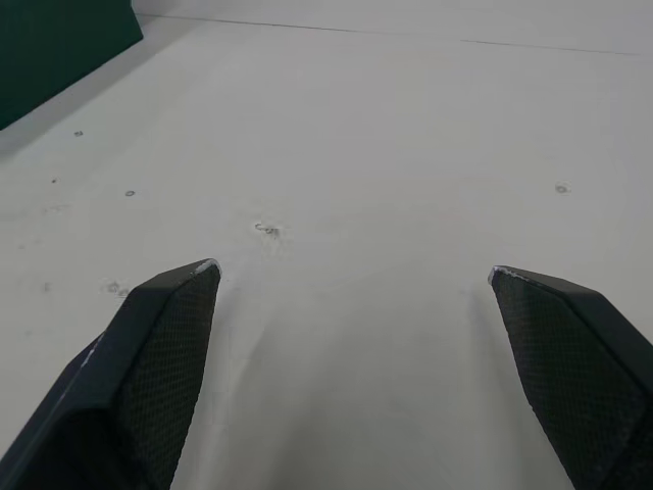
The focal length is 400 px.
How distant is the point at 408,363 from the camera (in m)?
0.108

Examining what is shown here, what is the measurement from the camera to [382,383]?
0.345 feet

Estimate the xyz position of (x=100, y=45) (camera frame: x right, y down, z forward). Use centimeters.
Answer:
(-14.0, -12.4, 24.6)

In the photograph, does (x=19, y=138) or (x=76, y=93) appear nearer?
(x=19, y=138)

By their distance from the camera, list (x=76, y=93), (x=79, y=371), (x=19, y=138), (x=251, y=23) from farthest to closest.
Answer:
(x=251, y=23), (x=76, y=93), (x=19, y=138), (x=79, y=371)

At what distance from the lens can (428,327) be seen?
4.52 inches

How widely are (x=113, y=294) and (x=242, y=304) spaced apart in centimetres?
4.3

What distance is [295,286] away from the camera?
127mm

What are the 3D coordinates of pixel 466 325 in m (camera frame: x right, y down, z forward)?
(0.041, 0.023, 0.114)

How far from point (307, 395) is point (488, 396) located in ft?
0.150

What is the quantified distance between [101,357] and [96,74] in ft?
0.804

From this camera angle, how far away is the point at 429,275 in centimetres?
12.6

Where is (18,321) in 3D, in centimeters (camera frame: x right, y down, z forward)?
(-9.6, 2.4, 12.4)

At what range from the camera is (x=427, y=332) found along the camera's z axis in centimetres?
11.4

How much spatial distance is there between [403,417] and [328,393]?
0.020 meters

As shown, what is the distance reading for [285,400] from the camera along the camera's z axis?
0.103 meters

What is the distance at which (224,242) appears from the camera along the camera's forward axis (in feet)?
0.467

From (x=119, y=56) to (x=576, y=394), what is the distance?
11.73 inches

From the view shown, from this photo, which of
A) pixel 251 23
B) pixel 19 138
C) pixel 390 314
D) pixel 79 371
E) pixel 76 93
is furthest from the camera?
pixel 251 23

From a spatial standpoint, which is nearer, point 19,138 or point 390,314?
point 390,314

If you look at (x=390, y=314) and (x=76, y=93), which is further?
(x=76, y=93)

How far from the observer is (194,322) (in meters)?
0.086

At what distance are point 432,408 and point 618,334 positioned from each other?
0.048m
